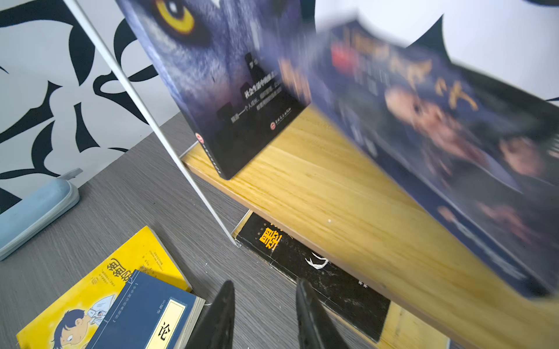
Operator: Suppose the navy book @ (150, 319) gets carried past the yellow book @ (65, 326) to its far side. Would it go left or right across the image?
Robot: left
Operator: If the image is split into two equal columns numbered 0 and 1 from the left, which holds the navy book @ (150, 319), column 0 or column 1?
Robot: column 0
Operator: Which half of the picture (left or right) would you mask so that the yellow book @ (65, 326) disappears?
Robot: left
